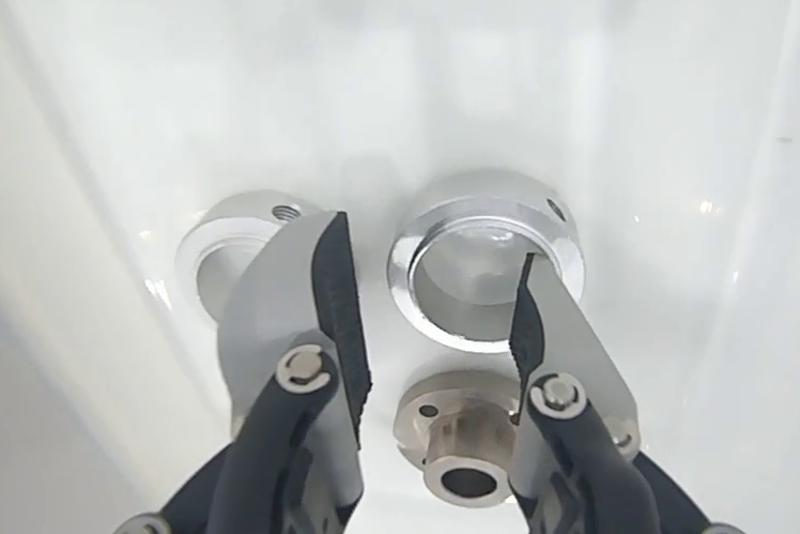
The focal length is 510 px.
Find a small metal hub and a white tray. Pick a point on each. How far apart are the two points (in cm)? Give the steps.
Small metal hub: pixel (459, 444), depth ≈ 16.0 cm
White tray: pixel (450, 18), depth ≈ 10.7 cm
Offset across the image ≈ 10.8 cm
Depth offset = 16.0 − 10.7 = 5.3 cm
Total distance = √(offset across the image² + depth offset²) = √(10.8² + 5.3²) = 12.0 cm
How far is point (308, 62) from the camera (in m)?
0.116
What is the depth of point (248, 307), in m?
0.102
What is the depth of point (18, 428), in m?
0.183
